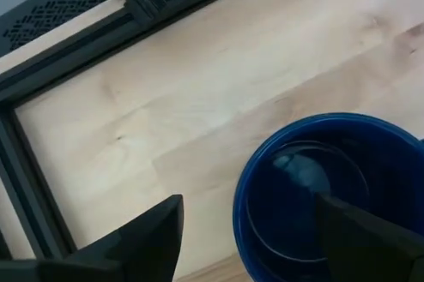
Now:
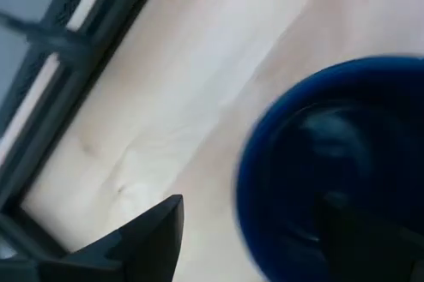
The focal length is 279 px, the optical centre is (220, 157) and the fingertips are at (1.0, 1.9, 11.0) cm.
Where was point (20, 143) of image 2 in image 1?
[43, 57]
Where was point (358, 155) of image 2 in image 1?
[323, 192]
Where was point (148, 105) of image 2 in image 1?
[179, 78]
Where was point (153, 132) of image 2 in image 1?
[171, 103]
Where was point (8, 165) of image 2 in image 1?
[20, 70]
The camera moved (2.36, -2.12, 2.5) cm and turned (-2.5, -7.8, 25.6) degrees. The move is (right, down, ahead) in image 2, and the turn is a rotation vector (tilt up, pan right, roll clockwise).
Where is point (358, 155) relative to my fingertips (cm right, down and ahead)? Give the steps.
Match in image 1: (323, 192)
Lens distortion: small
With the camera's turn undone = (323, 192) rotated by (2.5, 7.8, -25.6) degrees = (370, 122)
Shift in y = 122 - 155 = -33 px
Pixels from centre = 122 - 157 = -35 px
Depth = (focal length × move down - pixels from centre × move ahead) / shift = (279 × (-2.12) - (-35) × 2.5) / (-33) = (-591.48 - (-87.5)) / (-33) = -503.98 / (-33) = 15.3 cm
Right of the camera = (x - centre x) × depth / focal length = (358 - 220) × 15.3 / 279 = 7.6 cm
Down from the camera = (y - centre y) × depth / focal length = (155 - 157) × 15.3 / 279 = -0.1 cm
Offset = (right, down, depth) - fingertips = (7.6, -0.1, 15.3) - (1.0, 1.9, 11.0) = (6.6, -2.0, 4.3) cm
Between the fingers? no
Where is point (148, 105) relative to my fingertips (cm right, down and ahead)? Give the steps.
Match in image 1: (179, 78)
Lens distortion: small
With the camera's turn undone = (179, 78) rotated by (2.5, 7.8, -25.6) degrees = (183, 84)
Shift in x = 183 - 148 = 35 px
Pixels from centre = 183 - 220 = -37 px
Depth = (focal length × move right - pixels from centre × move ahead) / shift = (279 × 2.36 - (-37) × 2.5) / 35 = (658.44 - (-92.5)) / 35 = 750.94 / 35 = 21.5 cm
Right of the camera = (x - centre x) × depth / focal length = (148 - 220) × 21.5 / 279 = -5.5 cm
Down from the camera = (y - centre y) × depth / focal length = (105 - 157) × 21.5 / 279 = -4.0 cm
Offset = (right, down, depth) - fingertips = (-5.5, -4.0, 21.5) - (1.0, 1.9, 11.0) = (-6.5, -5.9, 10.5) cm
Between the fingers? no
